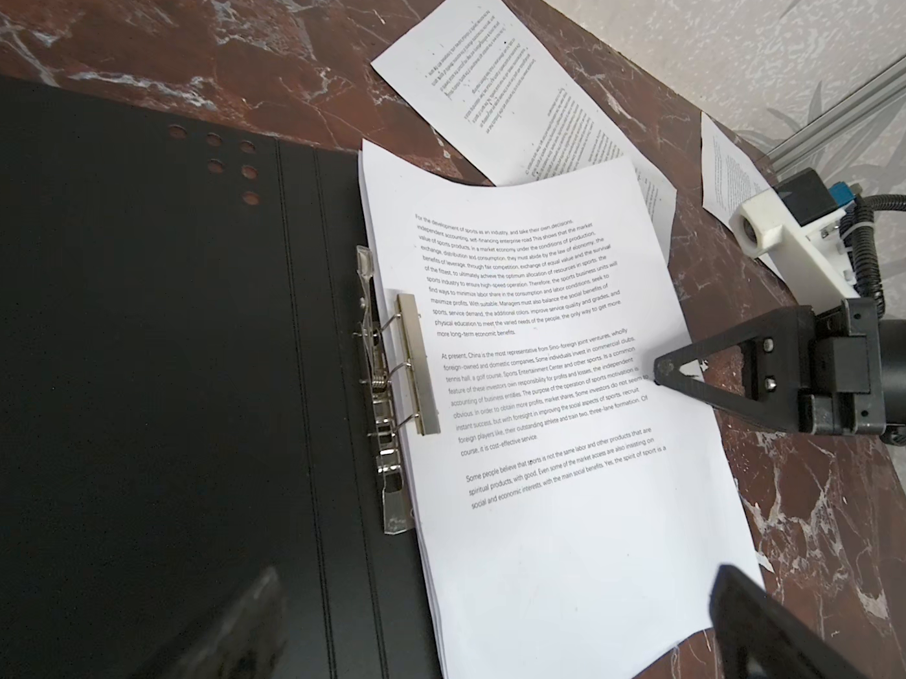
Input: If a robot used the metal clip bar's position as its estimate of where the open folder is, which way would that estimate be off in the image, left or right?
Output: right
Input: To shift a zoomed-in viewing window from the metal clip bar over to the open folder, would the window move left or right?
Output: left
